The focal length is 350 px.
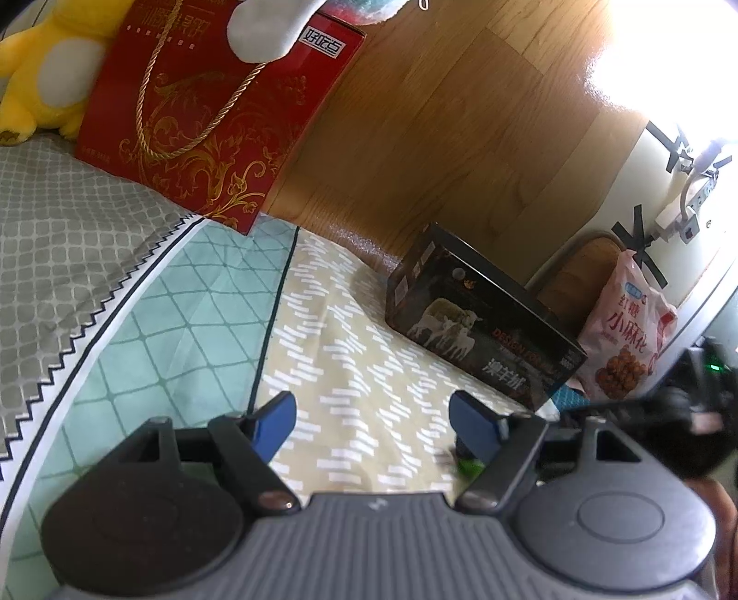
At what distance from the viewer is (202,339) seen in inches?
6.00

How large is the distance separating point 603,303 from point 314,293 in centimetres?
43.1

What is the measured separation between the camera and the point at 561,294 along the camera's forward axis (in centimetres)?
45.7

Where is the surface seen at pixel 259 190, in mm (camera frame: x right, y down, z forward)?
(-98, -103, 257)

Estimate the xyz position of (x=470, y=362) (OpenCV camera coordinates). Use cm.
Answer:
(8.2, 4.1, 29.4)

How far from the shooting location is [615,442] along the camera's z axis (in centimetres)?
6.7

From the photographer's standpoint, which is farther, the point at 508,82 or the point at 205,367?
the point at 508,82

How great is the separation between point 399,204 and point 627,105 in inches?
14.05

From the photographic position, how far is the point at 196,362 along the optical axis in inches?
5.57

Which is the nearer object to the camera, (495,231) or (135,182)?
(135,182)

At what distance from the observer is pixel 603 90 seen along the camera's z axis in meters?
0.298

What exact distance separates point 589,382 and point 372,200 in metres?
0.411

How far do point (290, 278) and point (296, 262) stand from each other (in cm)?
2.7

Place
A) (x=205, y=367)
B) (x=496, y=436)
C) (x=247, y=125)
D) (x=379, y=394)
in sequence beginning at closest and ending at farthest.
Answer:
1. (x=496, y=436)
2. (x=205, y=367)
3. (x=379, y=394)
4. (x=247, y=125)

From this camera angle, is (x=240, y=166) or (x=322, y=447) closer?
(x=322, y=447)

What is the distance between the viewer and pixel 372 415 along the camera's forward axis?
0.180m

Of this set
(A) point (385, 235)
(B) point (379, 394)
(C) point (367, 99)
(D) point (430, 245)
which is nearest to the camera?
(B) point (379, 394)

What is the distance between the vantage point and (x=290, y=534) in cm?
4.9

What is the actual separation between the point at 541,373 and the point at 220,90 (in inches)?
14.93

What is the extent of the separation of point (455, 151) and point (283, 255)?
0.782 ft

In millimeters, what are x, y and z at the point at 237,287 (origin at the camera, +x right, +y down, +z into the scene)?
(-87, -18, 200)

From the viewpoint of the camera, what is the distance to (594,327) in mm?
440

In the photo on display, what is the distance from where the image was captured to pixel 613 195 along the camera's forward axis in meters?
0.386
